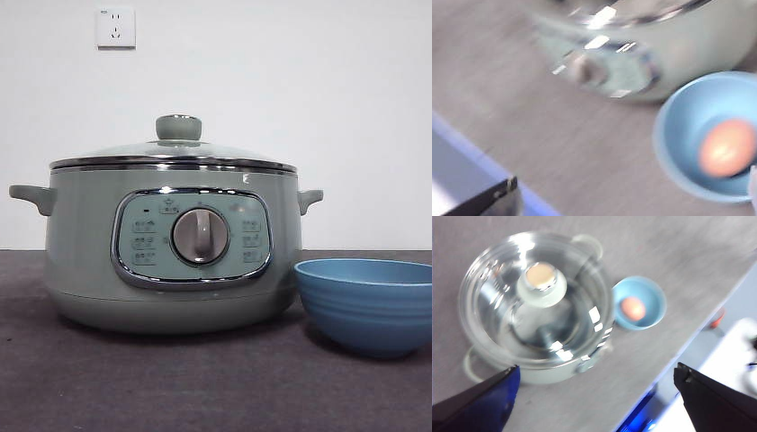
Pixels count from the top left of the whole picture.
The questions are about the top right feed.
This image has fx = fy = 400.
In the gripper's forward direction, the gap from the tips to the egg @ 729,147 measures 7.8 in.
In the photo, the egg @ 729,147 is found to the right of the gripper.
